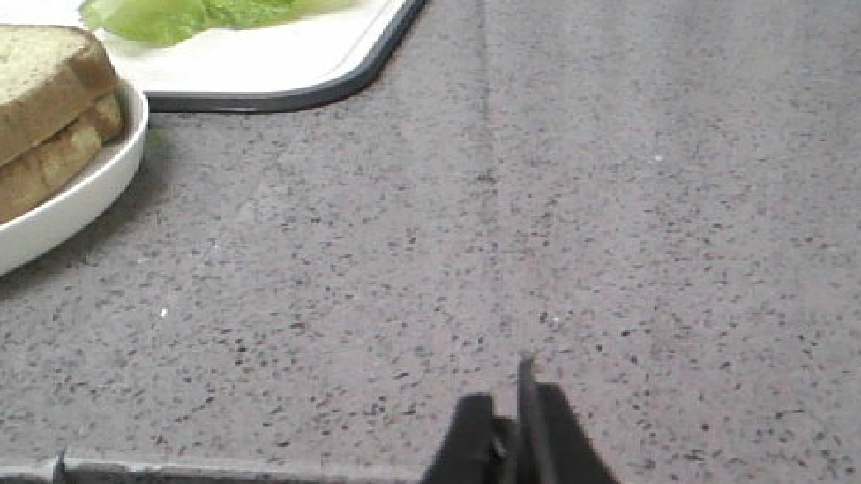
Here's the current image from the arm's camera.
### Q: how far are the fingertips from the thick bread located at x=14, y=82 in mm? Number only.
271

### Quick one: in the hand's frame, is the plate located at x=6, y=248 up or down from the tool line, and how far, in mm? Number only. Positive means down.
31

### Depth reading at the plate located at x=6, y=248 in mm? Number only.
267

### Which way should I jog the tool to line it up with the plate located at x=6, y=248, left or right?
left

